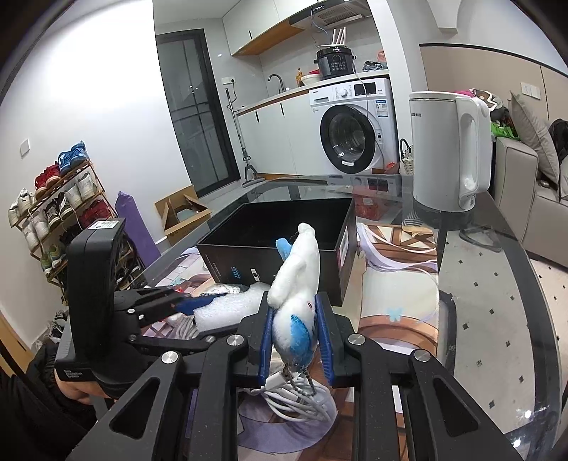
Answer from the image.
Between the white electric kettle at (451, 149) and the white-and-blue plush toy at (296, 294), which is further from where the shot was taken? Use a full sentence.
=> Between the white-and-blue plush toy at (296, 294) and the white electric kettle at (451, 149), the object deeper in the scene is the white electric kettle.
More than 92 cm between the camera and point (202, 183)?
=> Yes.
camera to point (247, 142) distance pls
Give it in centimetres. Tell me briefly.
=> The camera sees point (247, 142) at a depth of 227.6 cm.
